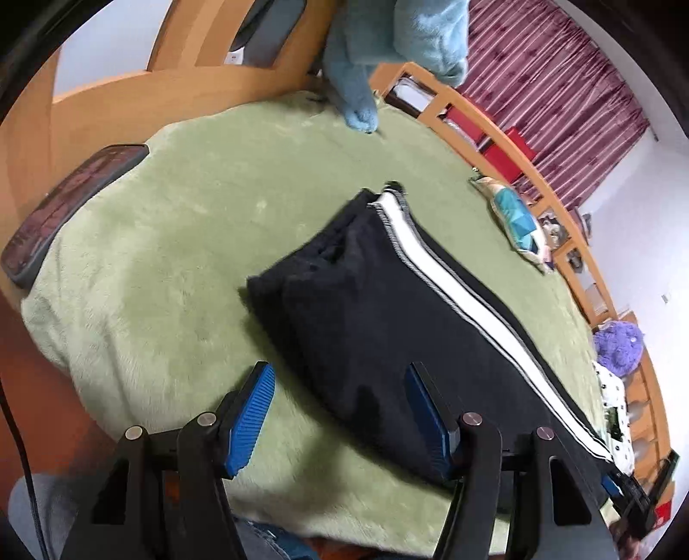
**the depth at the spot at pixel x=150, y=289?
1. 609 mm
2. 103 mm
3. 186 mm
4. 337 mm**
2

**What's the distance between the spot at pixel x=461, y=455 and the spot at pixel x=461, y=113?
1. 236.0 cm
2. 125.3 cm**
1

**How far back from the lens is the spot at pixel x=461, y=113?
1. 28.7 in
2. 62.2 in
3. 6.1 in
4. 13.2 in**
2

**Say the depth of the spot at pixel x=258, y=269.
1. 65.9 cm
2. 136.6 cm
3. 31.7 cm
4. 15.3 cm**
4

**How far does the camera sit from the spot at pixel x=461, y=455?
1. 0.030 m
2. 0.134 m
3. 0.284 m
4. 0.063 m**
4

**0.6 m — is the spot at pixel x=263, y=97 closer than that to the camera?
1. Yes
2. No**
1

